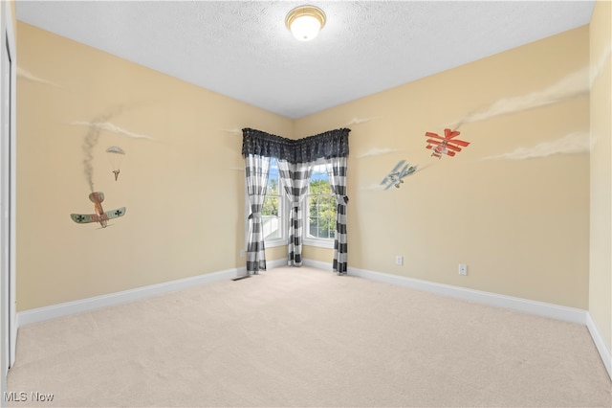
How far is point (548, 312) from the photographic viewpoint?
2.83 meters

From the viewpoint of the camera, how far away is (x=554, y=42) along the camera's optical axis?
2.84 m

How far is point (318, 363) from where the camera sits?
6.69 ft

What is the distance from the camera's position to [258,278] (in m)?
4.24

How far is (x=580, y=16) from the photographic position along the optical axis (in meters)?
2.58

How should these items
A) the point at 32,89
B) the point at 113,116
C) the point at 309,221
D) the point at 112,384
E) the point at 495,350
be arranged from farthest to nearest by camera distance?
the point at 309,221
the point at 113,116
the point at 32,89
the point at 495,350
the point at 112,384

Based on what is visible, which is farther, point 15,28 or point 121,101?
point 121,101

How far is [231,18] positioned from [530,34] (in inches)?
115

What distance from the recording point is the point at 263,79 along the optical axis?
3.75 meters

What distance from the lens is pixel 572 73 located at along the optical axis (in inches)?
109

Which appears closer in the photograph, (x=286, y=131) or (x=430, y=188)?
(x=430, y=188)

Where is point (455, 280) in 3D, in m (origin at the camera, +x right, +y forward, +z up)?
(1.82, 3.45, -0.93)

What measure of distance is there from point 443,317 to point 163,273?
3.27 m

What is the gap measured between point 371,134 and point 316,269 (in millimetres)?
2382

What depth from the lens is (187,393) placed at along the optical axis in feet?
5.68

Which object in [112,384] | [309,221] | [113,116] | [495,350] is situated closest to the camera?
[112,384]

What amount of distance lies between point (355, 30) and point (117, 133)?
9.18 ft

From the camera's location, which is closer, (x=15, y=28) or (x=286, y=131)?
(x=15, y=28)

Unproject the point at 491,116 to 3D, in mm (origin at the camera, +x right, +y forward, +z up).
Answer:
(2098, 3195, 987)

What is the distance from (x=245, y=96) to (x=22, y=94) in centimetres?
245

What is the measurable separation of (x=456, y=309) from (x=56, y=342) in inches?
146

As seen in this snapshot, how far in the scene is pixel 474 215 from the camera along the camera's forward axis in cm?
331

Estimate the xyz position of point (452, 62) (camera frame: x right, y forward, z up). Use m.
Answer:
(1.73, 3.34, 1.66)
